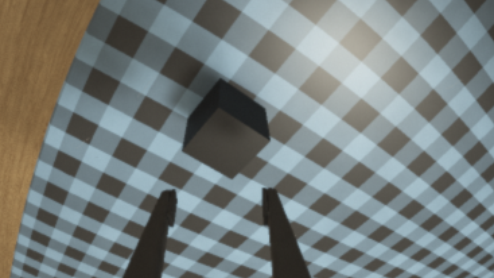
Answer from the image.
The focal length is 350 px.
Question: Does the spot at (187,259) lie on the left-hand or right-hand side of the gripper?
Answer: Left

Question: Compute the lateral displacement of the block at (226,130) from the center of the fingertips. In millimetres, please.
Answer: 3 millimeters to the right

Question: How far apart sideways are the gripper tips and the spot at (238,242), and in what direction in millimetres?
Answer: 7 millimeters to the right

